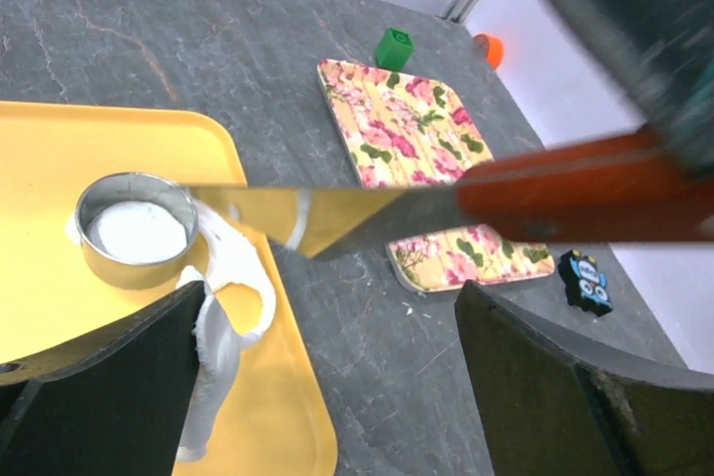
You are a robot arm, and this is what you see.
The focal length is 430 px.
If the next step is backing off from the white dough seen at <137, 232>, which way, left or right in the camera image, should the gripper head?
right
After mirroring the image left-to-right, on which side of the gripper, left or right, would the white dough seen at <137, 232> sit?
right
